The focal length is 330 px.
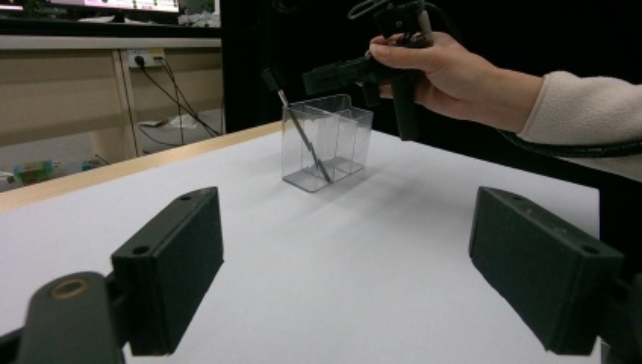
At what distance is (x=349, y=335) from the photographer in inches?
9.34

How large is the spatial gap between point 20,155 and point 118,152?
0.47 m

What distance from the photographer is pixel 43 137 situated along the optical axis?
128.7 centimetres

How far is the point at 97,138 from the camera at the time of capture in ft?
5.77

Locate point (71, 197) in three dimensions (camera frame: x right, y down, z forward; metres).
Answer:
(-0.279, 0.018, 0.365)

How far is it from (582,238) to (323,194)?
358 millimetres

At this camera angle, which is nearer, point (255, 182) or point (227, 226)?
point (227, 226)

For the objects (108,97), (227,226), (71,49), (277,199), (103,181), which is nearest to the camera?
(227,226)

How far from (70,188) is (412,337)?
0.44 metres

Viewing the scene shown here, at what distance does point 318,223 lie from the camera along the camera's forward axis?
0.36 m

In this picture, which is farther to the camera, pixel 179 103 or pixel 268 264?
pixel 179 103

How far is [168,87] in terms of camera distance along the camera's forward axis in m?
1.57

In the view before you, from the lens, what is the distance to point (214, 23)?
1.71 meters

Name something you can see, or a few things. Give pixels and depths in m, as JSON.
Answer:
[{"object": "box", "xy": [326, 143], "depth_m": 0.408}, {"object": "wand", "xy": [297, 128], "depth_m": 0.399}]

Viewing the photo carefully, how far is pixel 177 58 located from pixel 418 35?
4.920 feet

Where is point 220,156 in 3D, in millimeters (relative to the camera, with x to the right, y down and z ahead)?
(-154, -39, 502)

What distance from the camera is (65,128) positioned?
133.1 cm

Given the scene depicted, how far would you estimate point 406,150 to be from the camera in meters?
0.59
